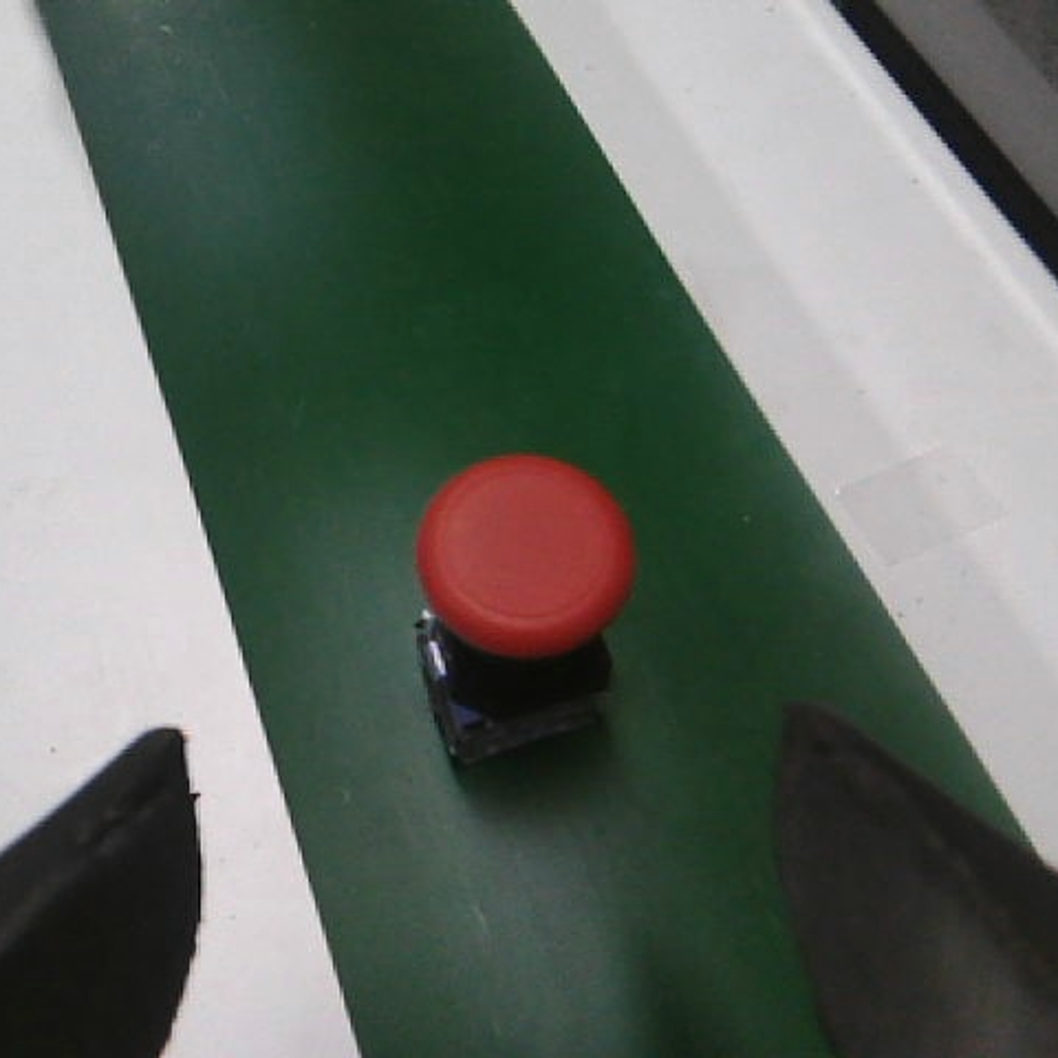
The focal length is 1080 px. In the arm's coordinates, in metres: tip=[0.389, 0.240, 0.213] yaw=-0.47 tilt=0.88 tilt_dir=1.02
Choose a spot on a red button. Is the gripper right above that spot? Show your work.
Red button: pixel (523, 538)
Going straight down, the gripper lands at: (445, 953)
Offset right in the picture ~ 0.009 m
Offset up in the picture ~ 0.056 m
Picture right, in the arm's axes = (cos(yaw), sin(yaw)) = (cos(-0.47), sin(-0.47)) = (0.892, -0.453)
Picture up, in the arm's axes = (-sin(yaw), cos(yaw)) = (0.453, 0.892)
Move = offset right * picture right + offset up * picture up = 0.009 * (0.892, -0.453) + 0.056 * (0.453, 0.892) = (0.033, 0.046) m
Goal = tip + move = (0.389, 0.240) + (0.033, 0.046) = (0.422, 0.286) m
Length of the move = sqrt(0.033**2 + 0.046**2) = 0.057 m
Lined up (within 0.02 m)? 0.057 >= 0.02, so no
